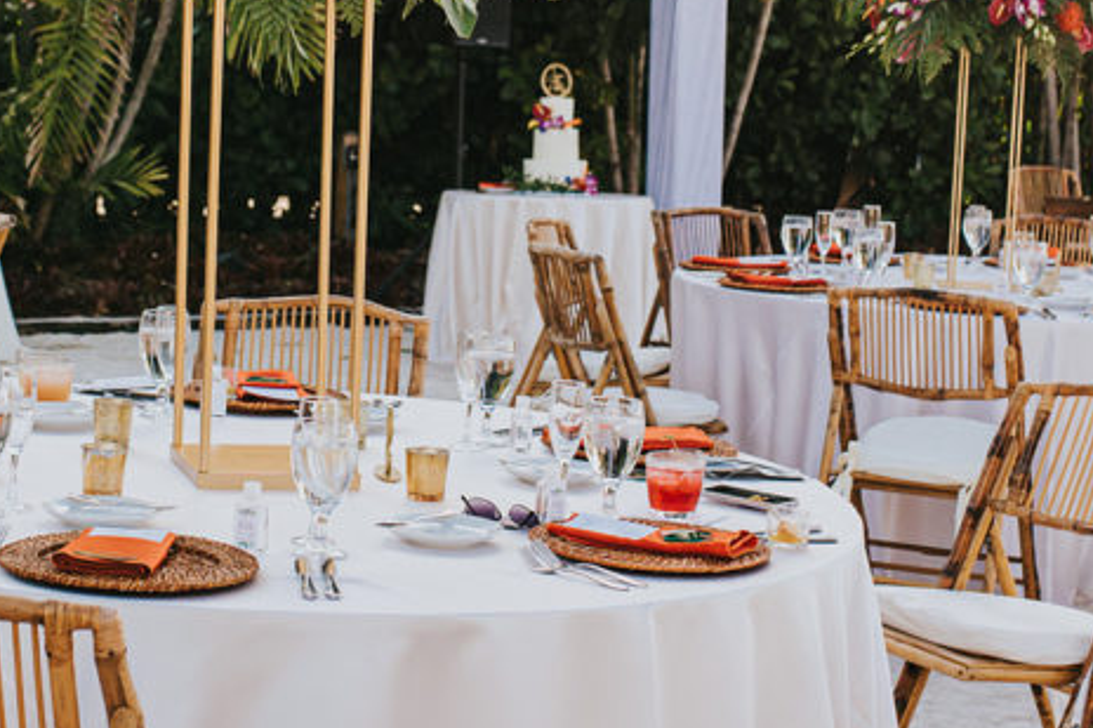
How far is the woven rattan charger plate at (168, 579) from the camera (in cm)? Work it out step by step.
Edges: (0, 563), (259, 566)
Real size ≈ 32.8 cm
Size in the image = √((259 − 0)² + (566 − 563)²) = 259 px
Focal length ≈ 2160 px
Depth = focal length × real size ÷ size in the image = 2160 × 32.8 ÷ 259 = 273.5 cm
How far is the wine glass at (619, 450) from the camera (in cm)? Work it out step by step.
Edges: (630, 396), (602, 508)
Real size ≈ 16.8 cm
Size in the image = √((630 − 602)² + (508 − 396)²) = 115 px
Depth = focal length × real size ÷ size in the image = 2160 × 16.8 ÷ 115 = 315.5 cm
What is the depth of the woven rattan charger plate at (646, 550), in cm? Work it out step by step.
Edges: (551, 549), (771, 557)
Real size ≈ 29.2 cm
Size in the image = √((771 − 551)² + (557 − 549)²) = 220 px
Depth = focal length × real size ÷ size in the image = 2160 × 29.2 ÷ 220 = 286.7 cm
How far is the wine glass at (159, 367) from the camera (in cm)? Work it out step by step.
Edges: (172, 305), (168, 418)
Real size ≈ 18.7 cm
Size in the image = √((172 − 168)² + (418 − 305)²) = 113 px
Depth = focal length × real size ÷ size in the image = 2160 × 18.7 ÷ 113 = 357.5 cm
